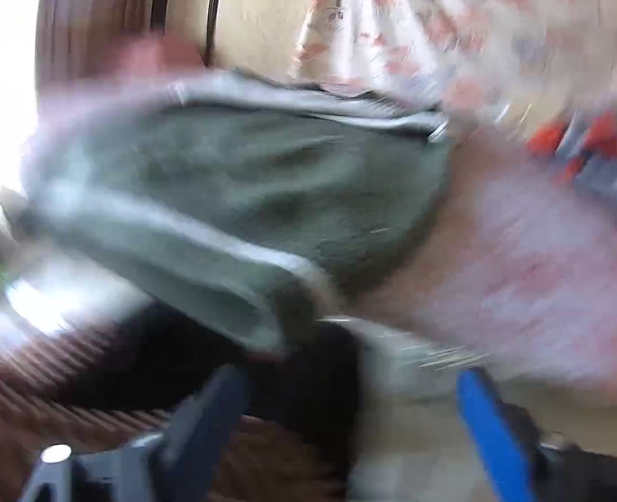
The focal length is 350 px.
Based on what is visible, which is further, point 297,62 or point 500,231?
point 297,62

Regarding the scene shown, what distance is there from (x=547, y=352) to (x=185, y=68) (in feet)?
4.384

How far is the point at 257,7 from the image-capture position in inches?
40.87

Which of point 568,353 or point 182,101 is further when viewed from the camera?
point 182,101

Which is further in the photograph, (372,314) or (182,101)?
(182,101)

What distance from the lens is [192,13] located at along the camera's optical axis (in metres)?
1.119

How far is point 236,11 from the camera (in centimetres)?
106.7

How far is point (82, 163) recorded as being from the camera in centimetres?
25.2

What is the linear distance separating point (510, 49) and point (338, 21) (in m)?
0.522

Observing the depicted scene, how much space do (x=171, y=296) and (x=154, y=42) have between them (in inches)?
47.20

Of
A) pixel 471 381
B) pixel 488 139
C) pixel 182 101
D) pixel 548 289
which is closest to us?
pixel 471 381

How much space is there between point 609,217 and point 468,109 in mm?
728

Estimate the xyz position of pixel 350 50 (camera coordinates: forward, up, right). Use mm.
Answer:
(949, 624, 111)

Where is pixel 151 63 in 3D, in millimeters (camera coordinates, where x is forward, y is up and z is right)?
(991, 647, -556)

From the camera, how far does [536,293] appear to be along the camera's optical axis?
0.166 m

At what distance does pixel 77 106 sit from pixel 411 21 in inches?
34.91

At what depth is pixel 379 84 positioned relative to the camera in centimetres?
97.1

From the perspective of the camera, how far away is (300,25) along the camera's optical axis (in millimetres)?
1020

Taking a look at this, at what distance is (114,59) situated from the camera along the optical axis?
1.025 metres

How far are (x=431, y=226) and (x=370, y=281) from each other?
0.263 feet

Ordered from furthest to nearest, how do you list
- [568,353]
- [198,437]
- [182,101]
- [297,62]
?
[297,62]
[182,101]
[568,353]
[198,437]

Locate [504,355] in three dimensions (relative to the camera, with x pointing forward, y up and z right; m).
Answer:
(0.127, -0.044, 0.083)

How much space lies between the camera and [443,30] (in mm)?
813
